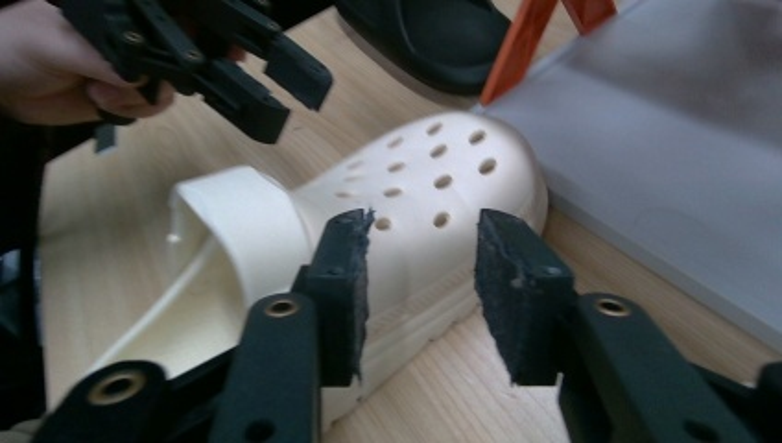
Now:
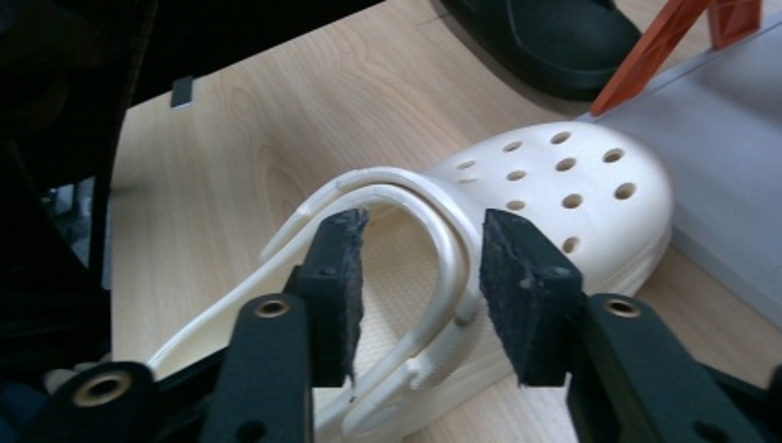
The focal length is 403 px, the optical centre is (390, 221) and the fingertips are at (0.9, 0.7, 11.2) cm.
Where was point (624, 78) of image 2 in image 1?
[502, 68]
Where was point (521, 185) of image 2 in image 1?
[399, 174]
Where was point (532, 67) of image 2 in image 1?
[426, 70]
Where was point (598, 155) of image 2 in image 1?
[465, 139]
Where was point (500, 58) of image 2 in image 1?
[400, 65]
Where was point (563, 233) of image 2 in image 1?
[435, 211]
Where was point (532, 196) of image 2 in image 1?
[408, 183]
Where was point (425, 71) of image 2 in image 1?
[336, 86]
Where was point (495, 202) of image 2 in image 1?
[374, 193]
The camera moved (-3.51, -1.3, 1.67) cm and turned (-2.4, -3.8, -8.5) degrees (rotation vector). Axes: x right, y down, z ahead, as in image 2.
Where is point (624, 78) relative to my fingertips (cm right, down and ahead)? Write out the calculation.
In image 1: (502, 68)
Lens distortion: small
With the camera's turn undone = (502, 68) rotated by (2.4, 3.8, 8.5) degrees = (557, 66)
Shift in x = 557 - 624 = -67 px
Pixels from centre = 557 - 390 = 167 px
Depth = (focal length * move right - pixels from centre * move ahead) / shift = (403 * (-3.51) - 167 * 1.67) / (-67) = (-1414.53 - 278.89) / (-67) = -1693.42 / (-67) = 25.3 cm
Right of the camera ~ 14.9 cm
Down from the camera ~ -9.0 cm
From the fingertips = (right, down, depth) - fingertips = (14.9, -9.0, 25.3) - (0.9, 0.7, 11.2) = (14.0, -9.7, 14.1) cm
Is that point where the fingertips would close? no
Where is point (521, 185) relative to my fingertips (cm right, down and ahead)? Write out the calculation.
In image 1: (399, 174)
Lens distortion: small
With the camera's turn undone = (399, 174) rotated by (2.4, 3.8, 8.5) degrees = (434, 160)
Shift in x = 434 - 521 = -87 px
Pixels from centre = 434 - 390 = 44 px
Depth = (focal length * move right - pixels from centre * move ahead) / shift = (403 * (-3.51) - 44 * 1.67) / (-87) = (-1414.53 - 73.48) / (-87) = -1488.01 / (-87) = 17.1 cm
Right of the camera = (x - centre x) * depth / focal length = (521 - 390) * 17.1 / 403 = 5.6 cm
Down from the camera = (y - centre y) * depth / focal length = (185 - 221) * 17.1 / 403 = -1.5 cm
From the fingertips = (right, down, depth) - fingertips = (5.6, -1.5, 17.1) - (0.9, 0.7, 11.2) = (4.7, -2.2, 5.9) cm
Is that point where the fingertips would close? no
